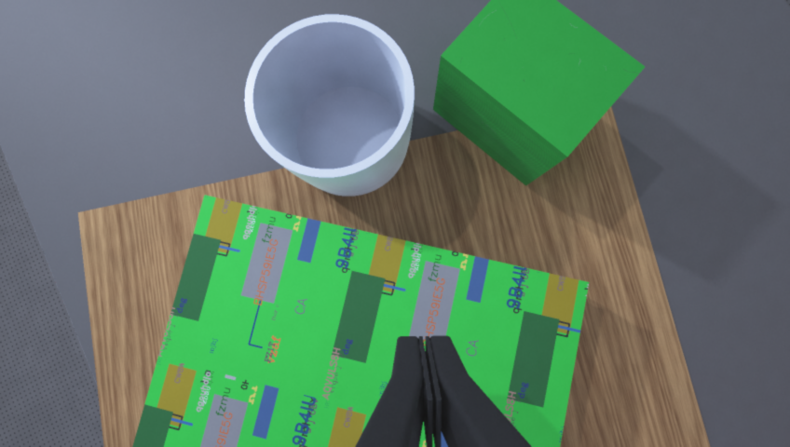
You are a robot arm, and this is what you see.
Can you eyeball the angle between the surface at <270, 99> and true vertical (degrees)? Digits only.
2
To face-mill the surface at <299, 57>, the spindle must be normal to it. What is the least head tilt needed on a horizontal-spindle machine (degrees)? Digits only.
2
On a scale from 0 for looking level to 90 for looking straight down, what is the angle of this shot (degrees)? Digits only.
83
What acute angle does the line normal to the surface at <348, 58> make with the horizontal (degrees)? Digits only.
3
